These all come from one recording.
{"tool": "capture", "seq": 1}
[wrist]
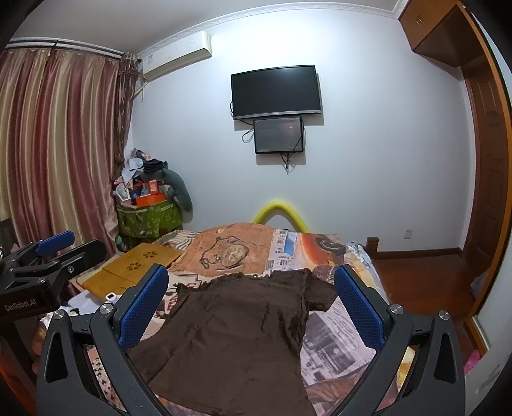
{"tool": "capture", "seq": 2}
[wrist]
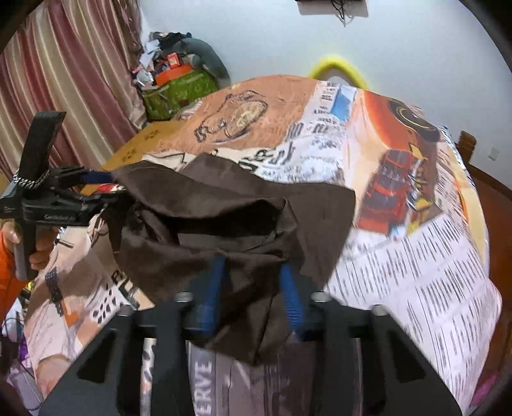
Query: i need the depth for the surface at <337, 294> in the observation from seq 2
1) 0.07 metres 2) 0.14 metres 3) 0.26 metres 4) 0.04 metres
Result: 2)
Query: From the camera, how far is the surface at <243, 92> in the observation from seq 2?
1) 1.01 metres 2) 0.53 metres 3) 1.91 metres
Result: 2)
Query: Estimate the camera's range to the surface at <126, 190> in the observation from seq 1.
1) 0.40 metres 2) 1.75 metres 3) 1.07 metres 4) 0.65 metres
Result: 2)
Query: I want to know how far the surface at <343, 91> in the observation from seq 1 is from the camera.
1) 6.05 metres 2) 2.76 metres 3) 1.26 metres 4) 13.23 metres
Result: 3)
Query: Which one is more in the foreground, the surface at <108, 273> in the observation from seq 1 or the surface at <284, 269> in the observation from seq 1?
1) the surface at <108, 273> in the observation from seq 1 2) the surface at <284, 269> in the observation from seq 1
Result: 2)
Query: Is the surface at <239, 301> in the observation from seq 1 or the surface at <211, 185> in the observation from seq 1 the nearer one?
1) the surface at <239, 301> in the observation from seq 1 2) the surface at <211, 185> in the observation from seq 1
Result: 1)
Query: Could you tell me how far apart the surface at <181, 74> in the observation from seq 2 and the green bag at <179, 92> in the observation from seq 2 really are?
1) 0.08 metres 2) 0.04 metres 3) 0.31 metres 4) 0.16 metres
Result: 4)
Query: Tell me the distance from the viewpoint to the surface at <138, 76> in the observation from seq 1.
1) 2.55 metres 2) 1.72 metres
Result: 2)
